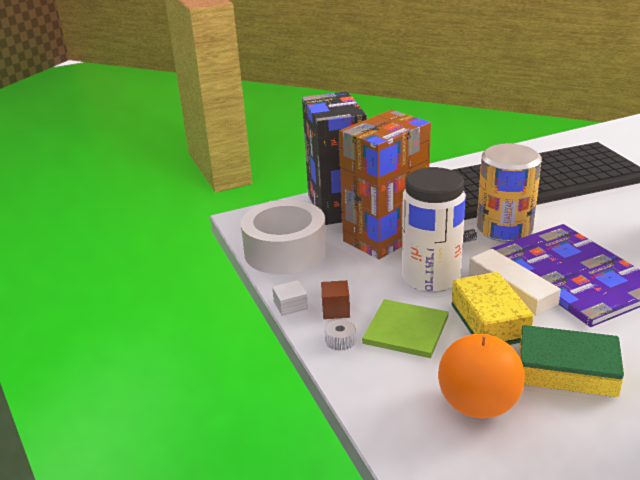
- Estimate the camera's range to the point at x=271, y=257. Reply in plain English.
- The camera depth at the point at x=271, y=257 is 90.2 centimeters.
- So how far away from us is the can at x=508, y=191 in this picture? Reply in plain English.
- From where the picture was taken, the can at x=508, y=191 is about 91.1 centimeters away.
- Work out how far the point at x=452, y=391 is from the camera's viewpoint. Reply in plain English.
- The point at x=452, y=391 sits 65.9 centimeters from the camera.
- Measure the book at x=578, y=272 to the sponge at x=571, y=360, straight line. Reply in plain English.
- distance from the book at x=578, y=272 to the sponge at x=571, y=360 is roughly 19.0 centimeters
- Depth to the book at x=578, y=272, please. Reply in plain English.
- The camera depth at the book at x=578, y=272 is 86.6 centimeters.
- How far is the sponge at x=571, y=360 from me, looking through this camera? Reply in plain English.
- In camera coordinates, the sponge at x=571, y=360 has a depth of 70.4 centimeters.
